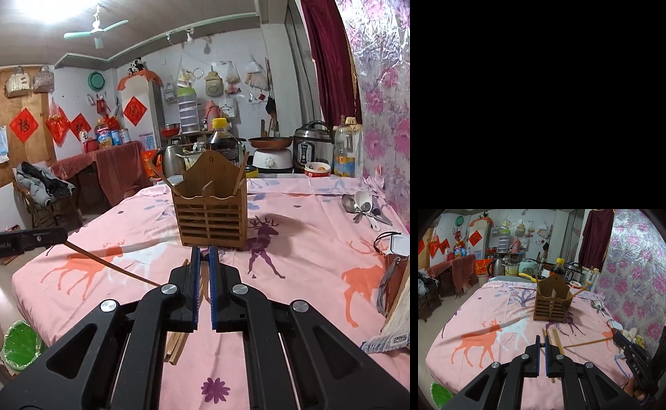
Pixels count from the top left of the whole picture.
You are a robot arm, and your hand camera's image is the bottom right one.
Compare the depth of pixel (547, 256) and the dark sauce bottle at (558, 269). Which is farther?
pixel (547, 256)
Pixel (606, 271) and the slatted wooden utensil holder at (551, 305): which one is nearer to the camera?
slatted wooden utensil holder at (551, 305)
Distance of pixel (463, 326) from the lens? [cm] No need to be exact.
29
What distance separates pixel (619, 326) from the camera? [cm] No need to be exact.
48
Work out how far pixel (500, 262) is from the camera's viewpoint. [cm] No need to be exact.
86
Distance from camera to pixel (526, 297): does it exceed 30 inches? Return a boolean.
false
